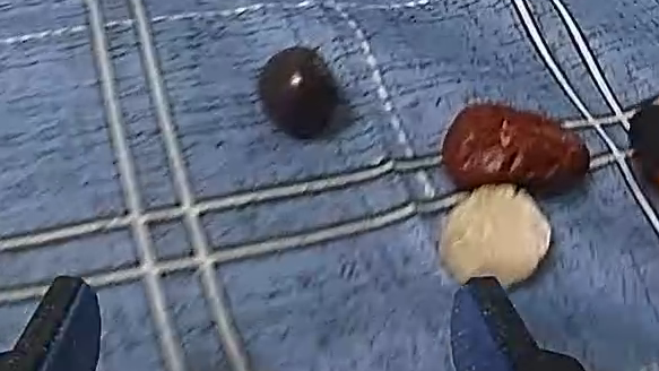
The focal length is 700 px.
the way the wrinkled red date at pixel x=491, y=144 has to move sideways to be horizontally centred in the shot: left.
The horizontal direction the wrinkled red date must move in the image to reach the dark round fruit at pixel x=295, y=87 is left.
The way the dark round fruit at pixel x=295, y=87 must go, vertically in the frame, to land at the wrinkled red date is down.
